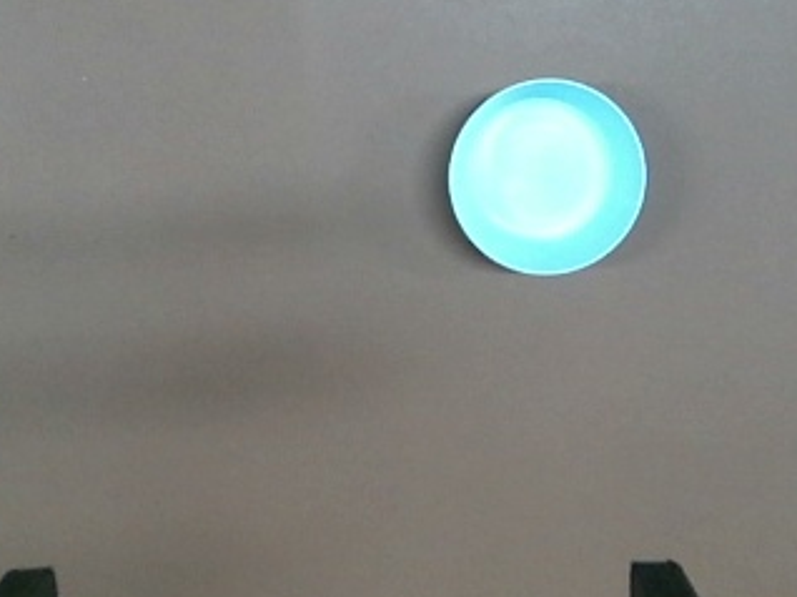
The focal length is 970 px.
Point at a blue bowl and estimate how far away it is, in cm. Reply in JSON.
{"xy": [545, 166], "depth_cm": 62.9}
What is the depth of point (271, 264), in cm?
65.0
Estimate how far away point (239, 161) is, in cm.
63.9
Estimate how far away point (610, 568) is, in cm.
68.4
